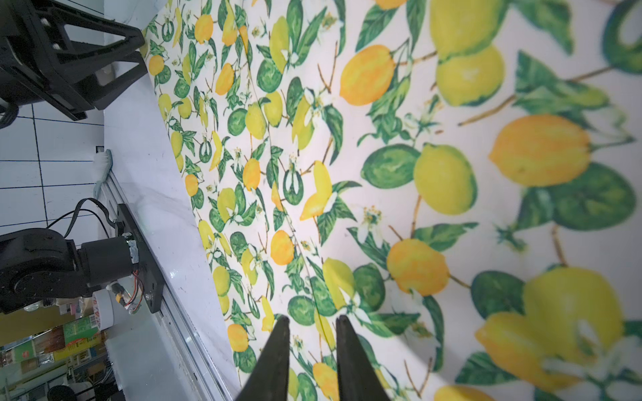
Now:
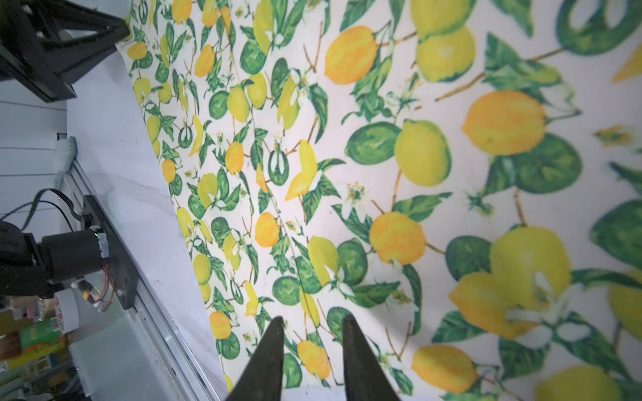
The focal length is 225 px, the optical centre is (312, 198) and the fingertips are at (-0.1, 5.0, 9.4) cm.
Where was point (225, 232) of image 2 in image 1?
[243, 247]
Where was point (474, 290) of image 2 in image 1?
[504, 332]
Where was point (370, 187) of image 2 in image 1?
[388, 212]
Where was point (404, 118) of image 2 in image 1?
[424, 142]
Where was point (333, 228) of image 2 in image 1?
[349, 251]
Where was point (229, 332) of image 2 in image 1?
[246, 346]
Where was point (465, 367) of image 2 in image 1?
out of view
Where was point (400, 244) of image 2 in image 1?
[420, 273]
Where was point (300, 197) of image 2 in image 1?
[315, 218]
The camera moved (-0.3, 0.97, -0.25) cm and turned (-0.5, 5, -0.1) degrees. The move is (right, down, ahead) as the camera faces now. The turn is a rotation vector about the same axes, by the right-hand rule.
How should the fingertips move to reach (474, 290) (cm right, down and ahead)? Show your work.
Same point in image 1: (504, 332)
Lens distortion: small, but non-square pixels can throw off triangulation
Estimated depth: about 9.1 cm
Right of the camera: about 6.6 cm
Down from the camera: about 3.5 cm
From the fingertips = (right, down, depth) - fingertips = (6.6, 3.5, 9.1) - (-0.1, 5.0, 9.4) = (6.7, -1.5, -0.3) cm
Between the fingers? no
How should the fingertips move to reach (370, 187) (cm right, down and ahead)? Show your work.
Same point in image 1: (388, 212)
Lens distortion: small, but non-square pixels can throw off triangulation
Estimated depth: about 10.8 cm
Right of the camera = (x - centre x) * depth / focal length = (370 - 312) * 10.8 / 225 = 2.8 cm
Down from the camera = (y - centre y) * depth / focal length = (187 - 198) * 10.8 / 225 = -0.5 cm
From the fingertips = (right, down, depth) - fingertips = (2.8, -0.5, 10.8) - (-0.1, 5.0, 9.4) = (2.9, -5.5, 1.4) cm
Between the fingers? no
